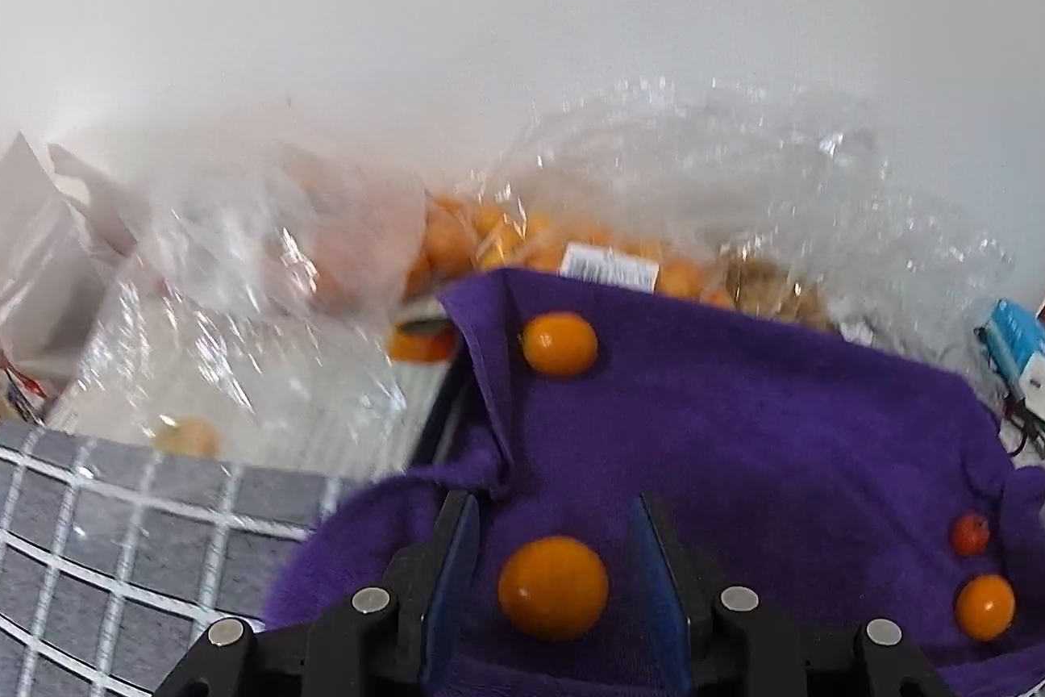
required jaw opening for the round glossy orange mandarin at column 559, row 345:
4 centimeters.
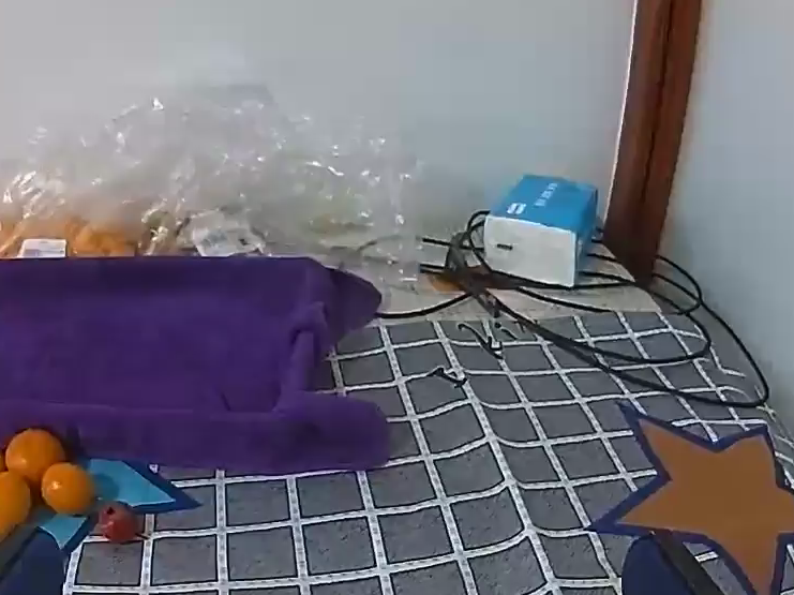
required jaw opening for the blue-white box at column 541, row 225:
10 centimeters.
